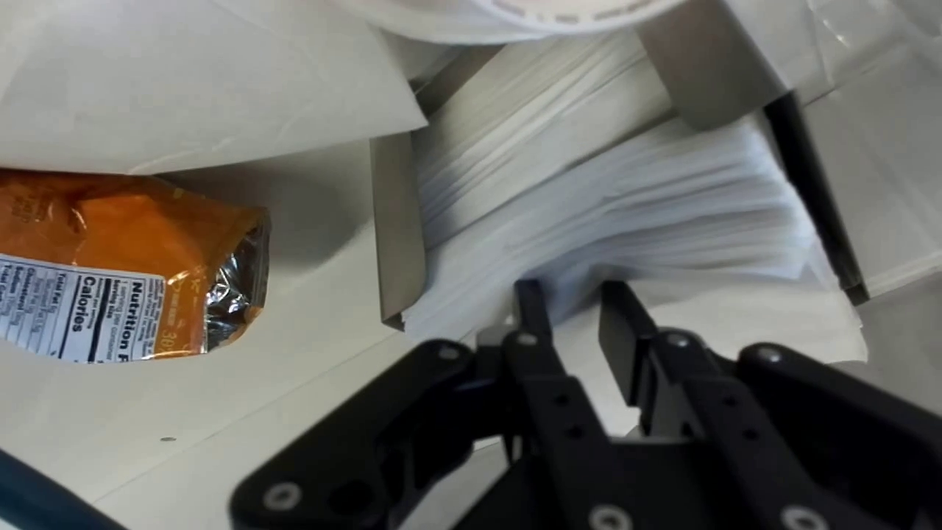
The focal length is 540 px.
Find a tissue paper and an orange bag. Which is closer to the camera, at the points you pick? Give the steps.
Tissue paper: at (530, 228), depth ≈ 16.6 cm
Orange bag: at (148, 251), depth ≈ 22.4 cm
Comparison: 16.6 < 22.4
Answer: tissue paper
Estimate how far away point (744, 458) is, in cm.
8.1
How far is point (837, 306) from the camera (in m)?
0.165
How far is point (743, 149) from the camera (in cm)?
13.3
